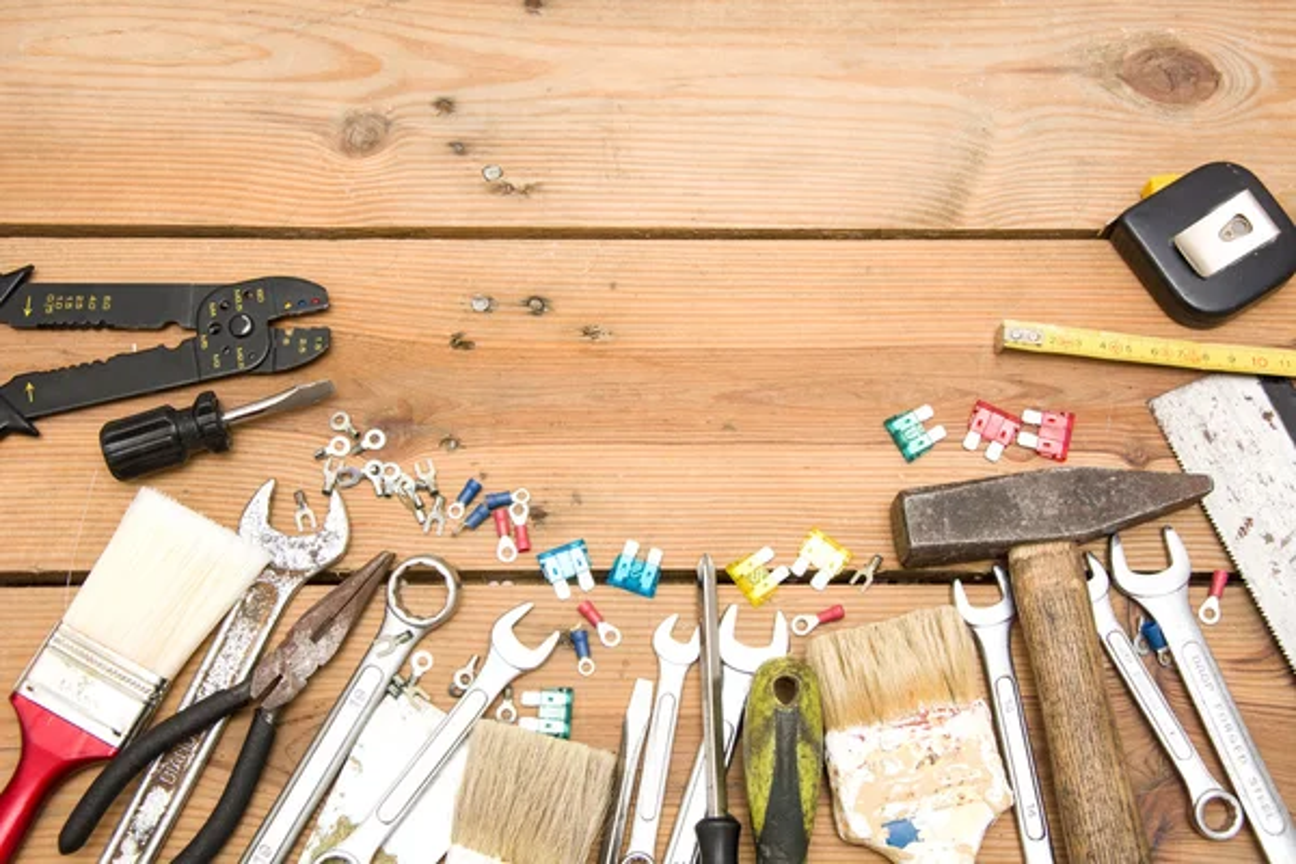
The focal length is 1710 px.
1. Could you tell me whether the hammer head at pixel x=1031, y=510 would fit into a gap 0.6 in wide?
no
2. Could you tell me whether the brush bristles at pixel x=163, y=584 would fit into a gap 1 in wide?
no
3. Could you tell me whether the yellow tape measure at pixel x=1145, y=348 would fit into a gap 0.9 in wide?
yes
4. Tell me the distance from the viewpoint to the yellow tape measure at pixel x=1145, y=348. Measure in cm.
69.4 cm
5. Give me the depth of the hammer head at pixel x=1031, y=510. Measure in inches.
25.9 in
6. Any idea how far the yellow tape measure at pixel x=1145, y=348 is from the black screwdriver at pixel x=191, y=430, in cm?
38.2 cm
